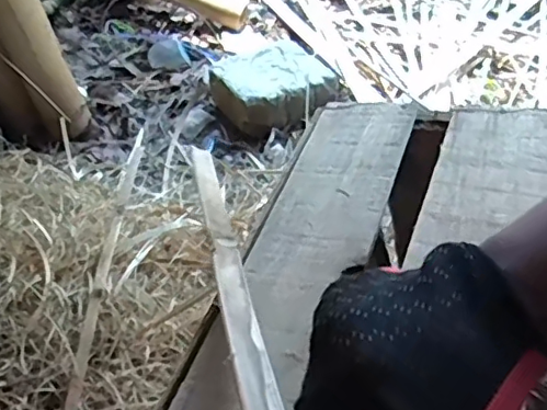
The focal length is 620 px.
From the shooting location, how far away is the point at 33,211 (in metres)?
0.905

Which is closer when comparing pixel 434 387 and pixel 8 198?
pixel 434 387

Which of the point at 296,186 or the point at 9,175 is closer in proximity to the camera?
the point at 296,186

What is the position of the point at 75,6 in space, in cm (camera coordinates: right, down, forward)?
(-52.8, -52.9, 164.7)

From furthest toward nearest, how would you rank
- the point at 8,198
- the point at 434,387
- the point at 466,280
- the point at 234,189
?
the point at 234,189 > the point at 8,198 > the point at 466,280 > the point at 434,387

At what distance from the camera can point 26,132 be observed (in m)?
1.198

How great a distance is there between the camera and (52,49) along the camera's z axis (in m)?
1.108

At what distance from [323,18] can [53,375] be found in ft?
3.465

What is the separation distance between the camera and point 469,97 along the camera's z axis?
1.237 m

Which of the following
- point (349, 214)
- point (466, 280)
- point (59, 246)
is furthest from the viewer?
point (59, 246)

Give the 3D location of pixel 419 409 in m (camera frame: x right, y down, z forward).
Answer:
(0.056, 0.078, 0.237)

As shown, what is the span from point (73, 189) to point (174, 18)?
67.8 centimetres

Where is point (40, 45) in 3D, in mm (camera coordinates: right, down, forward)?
(-407, -278, 1078)

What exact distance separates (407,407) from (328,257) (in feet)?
0.756

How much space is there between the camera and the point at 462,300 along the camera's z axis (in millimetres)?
270

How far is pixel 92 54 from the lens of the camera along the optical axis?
1406 mm

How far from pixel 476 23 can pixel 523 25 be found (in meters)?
0.104

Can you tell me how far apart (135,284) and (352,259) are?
0.397 meters

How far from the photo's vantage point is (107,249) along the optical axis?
2.756ft

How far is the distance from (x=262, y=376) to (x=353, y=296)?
0.092m

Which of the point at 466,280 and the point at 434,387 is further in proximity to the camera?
the point at 466,280

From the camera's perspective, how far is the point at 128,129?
1230mm

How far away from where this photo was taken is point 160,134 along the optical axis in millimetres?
1228
